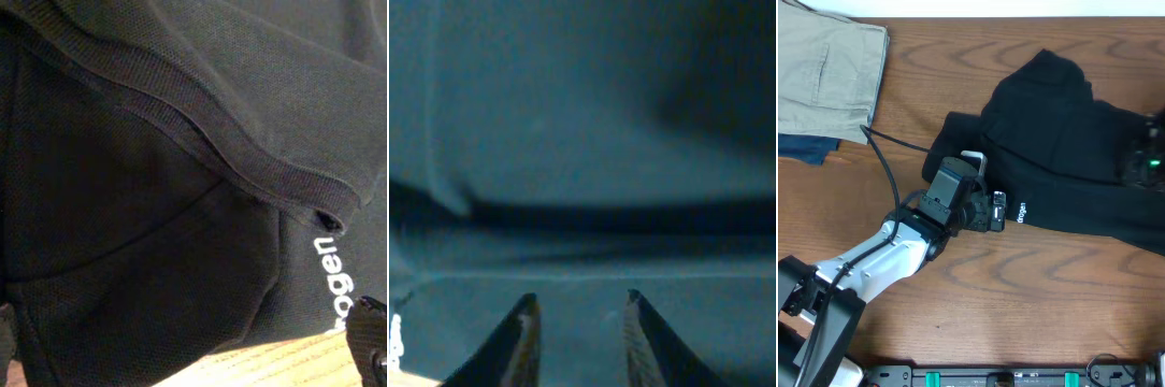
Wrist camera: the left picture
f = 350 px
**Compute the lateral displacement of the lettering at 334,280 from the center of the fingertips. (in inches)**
Right: 2.4 in

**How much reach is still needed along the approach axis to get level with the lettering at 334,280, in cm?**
4.1 cm

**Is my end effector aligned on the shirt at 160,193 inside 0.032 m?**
Yes

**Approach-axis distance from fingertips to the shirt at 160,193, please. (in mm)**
35 mm

